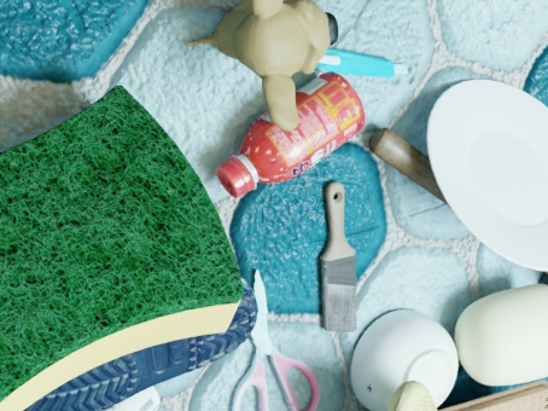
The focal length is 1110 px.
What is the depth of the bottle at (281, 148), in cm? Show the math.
Edges: (222, 187), (356, 91)
Real size ≈ 14.4 cm
Apparent size = √((356 − 222)² + (187 − 91)²) = 165 px
Distance = focal length × real size ÷ apparent size = 1110 × 14.4 ÷ 165 = 96.9 cm
